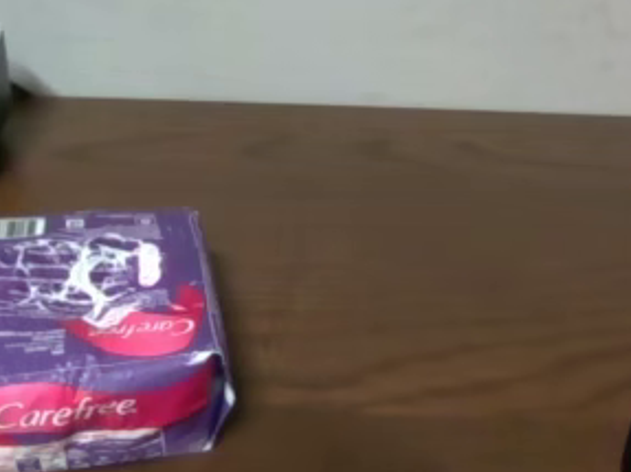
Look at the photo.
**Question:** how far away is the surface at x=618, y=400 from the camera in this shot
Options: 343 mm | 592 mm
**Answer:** 343 mm

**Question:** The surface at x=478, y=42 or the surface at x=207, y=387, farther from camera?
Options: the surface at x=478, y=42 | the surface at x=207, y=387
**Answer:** the surface at x=478, y=42

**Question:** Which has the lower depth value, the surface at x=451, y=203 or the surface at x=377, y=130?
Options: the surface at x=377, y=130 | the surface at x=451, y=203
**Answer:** the surface at x=451, y=203

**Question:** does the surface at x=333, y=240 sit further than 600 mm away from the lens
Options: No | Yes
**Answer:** No

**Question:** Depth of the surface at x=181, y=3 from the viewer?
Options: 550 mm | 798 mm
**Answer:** 550 mm

